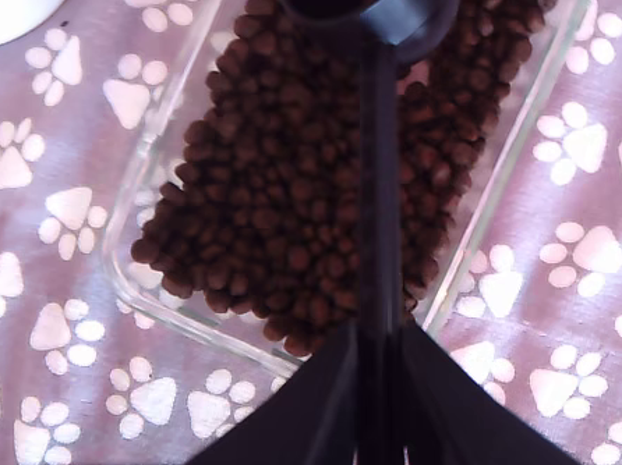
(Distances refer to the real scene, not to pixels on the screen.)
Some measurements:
What is the Euclidean distance between the spot at pixel (119,369) and the spot at pixel (287,81)?
146 millimeters
which is deeper the spot at pixel (254,397) or the spot at pixel (287,81)
The spot at pixel (254,397)
Depth reading at the spot at pixel (56,404)?
290 millimeters
Guess how far the spot at pixel (49,365) is from the lens.
289 millimeters
Depth to the spot at pixel (122,144), please.
283 millimeters
depth from camera for the spot at pixel (119,369)
286 millimeters
